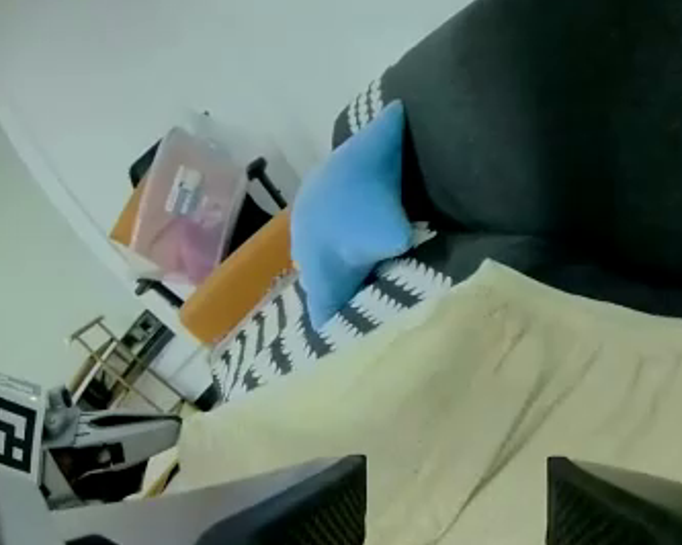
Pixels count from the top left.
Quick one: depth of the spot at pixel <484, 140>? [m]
0.314 m.
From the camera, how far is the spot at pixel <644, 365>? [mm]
121 mm.
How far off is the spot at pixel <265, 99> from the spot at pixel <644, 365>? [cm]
152.9 cm.
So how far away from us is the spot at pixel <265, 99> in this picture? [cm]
132.0 cm.
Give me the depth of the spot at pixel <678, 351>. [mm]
109 mm.
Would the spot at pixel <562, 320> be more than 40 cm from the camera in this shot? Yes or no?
No.
